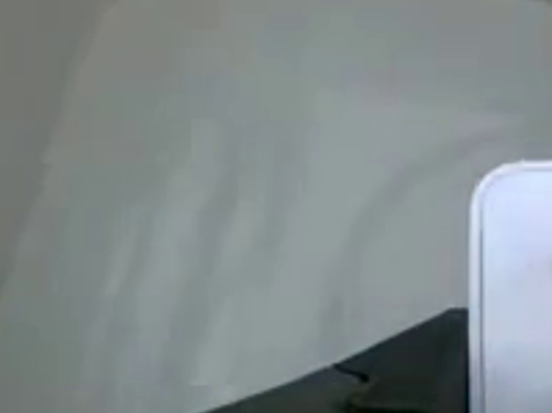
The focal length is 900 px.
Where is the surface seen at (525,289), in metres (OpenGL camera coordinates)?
(0.025, -0.009, -0.090)

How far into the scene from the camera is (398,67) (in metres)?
0.164

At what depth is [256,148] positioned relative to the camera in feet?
0.543

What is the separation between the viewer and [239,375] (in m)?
0.153

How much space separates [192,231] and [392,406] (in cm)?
9.8

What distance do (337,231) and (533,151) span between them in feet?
0.122

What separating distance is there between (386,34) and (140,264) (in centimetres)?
6.0

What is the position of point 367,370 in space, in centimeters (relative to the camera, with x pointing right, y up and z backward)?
(0.8, -1.5, -8.1)

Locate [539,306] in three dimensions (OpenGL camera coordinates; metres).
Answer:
(0.027, -0.010, -0.088)

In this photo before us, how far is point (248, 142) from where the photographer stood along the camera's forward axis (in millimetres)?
166

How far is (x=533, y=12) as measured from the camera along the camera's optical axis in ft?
0.531

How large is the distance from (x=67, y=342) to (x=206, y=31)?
61 millimetres

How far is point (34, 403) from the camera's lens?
0.159 meters

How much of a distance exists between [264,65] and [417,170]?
0.035 meters

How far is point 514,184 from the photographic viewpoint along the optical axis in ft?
0.309

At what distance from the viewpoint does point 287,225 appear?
0.159 meters

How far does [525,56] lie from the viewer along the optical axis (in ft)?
0.522

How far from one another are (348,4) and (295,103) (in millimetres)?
22
